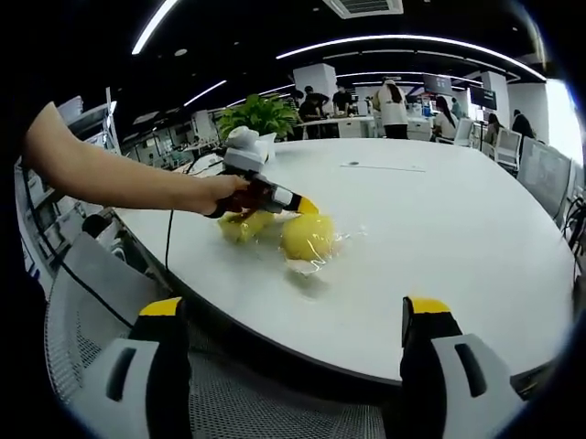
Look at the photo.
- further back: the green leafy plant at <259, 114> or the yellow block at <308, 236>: the green leafy plant
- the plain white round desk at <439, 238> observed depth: 24.9 centimeters
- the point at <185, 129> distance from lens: 500.0 centimeters
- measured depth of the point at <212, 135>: 531.1 centimeters
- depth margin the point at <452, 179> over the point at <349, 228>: 8.9 centimeters
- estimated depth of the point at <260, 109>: 73.4 centimeters
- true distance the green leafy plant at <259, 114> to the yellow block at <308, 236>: 68.7 centimeters
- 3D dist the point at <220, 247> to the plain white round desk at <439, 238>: 39.0 centimeters
